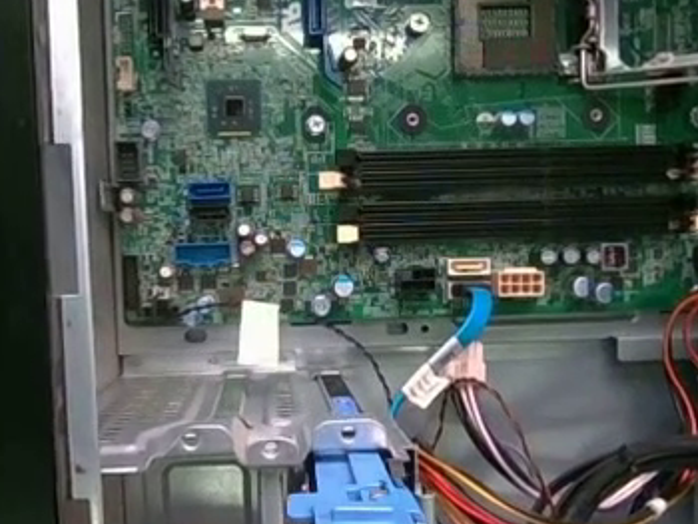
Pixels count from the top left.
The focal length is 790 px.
> How far into the scene is the point at (106, 130), counting from the camera in cm? Roughly is fine. Spell it out.
Thirty-one centimetres
> How far into the scene is the point at (673, 465), counting from the camera in cm? Roughly is fine. Spell it out.
Twenty-eight centimetres
> How far into the scene is the point at (429, 307), counting from the camera in cm? Roughly is fine. Spell it out.
Thirty-two centimetres
